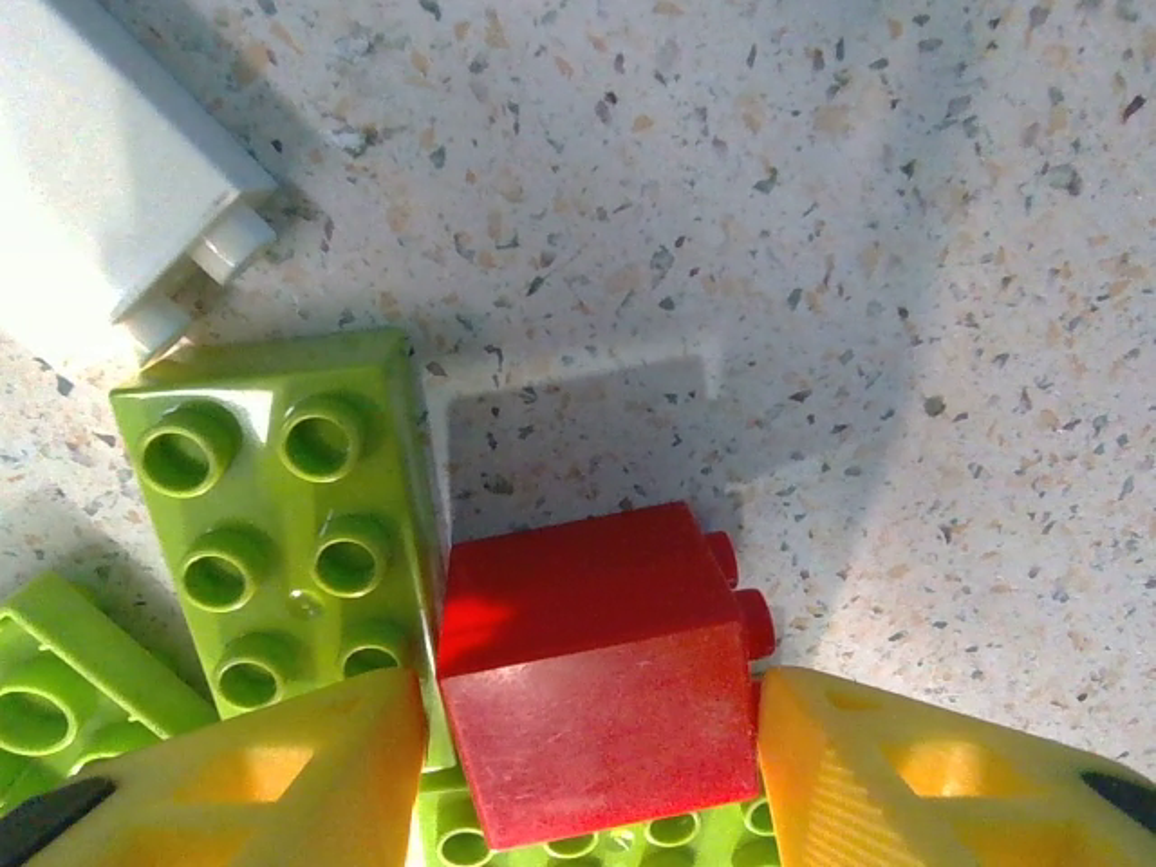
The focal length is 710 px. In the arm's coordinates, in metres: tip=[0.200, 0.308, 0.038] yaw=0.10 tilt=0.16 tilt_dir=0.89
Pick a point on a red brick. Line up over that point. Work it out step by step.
Red brick: at (587, 615)
Going straight down, the gripper lands at: (591, 703)
Gap right in the picture ≈ -0.001 m
Gap up in the picture ≈ 0.012 m
Picture right, in the arm's axes = (cos(yaw), sin(yaw)) = (cos(0.10), sin(0.10)) = (0.995, 0.100)
Picture up, in the arm's axes = (-sin(yaw), cos(yaw)) = (-0.100, 0.995)
Move = gap right × picture right + gap up × picture up = -0.001 × (0.995, 0.100) + 0.012 × (-0.100, 0.995) = (-0.002, 0.012) m
New position = tip + move = (0.200, 0.308) + (-0.002, 0.012) = (0.198, 0.320) m
Distance to move = √((-0.002)² + 0.012²) = 0.012 m
Lined up already (within 0.02 m)? 0.012 < 0.02, so yes
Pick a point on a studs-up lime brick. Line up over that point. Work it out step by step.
Studs-up lime brick: at (270, 526)
Going straight down, the gripper lands at: (591, 703)
Gap right in the picture ≈ -0.040 m
Gap up in the picture ≈ 0.024 m
Picture right, in the arm's axes = (cos(yaw), sin(yaw)) = (cos(0.10), sin(0.10)) = (0.995, 0.100)
Picture up, in the arm's axes = (-sin(yaw), cos(yaw)) = (-0.100, 0.995)
Move = gap right × picture right + gap up × picture up = -0.040 × (0.995, 0.100) + 0.024 × (-0.100, 0.995) = (-0.042, 0.020) m
New position = tip + move = (0.200, 0.308) + (-0.042, 0.020) = (0.158, 0.328) m
Distance to move = √((-0.042)² + 0.020²) = 0.047 m
Lined up already (within 0.02 m)? 0.047 ≥ 0.02, so no
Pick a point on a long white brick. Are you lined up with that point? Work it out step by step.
Long white brick: at (109, 183)
Going straight down, the gripper lands at: (591, 703)
Gap right in the picture ≈ -0.052 m
Gap up in the picture ≈ 0.065 m
Picture right, in the arm's axes = (cos(yaw), sin(yaw)) = (cos(0.10), sin(0.10)) = (0.995, 0.100)
Picture up, in the arm's axes = (-sin(yaw), cos(yaw)) = (-0.100, 0.995)
Move = gap right × picture right + gap up × picture up = -0.052 × (0.995, 0.100) + 0.065 × (-0.100, 0.995) = (-0.058, 0.059) m
New position = tip + move = (0.200, 0.308) + (-0.058, 0.059) = (0.142, 0.367) m
Distance to move = √((-0.058)² + 0.059²) = 0.083 m
Lined up (within 0.02 m)? 0.083 ≥ 0.02, so no
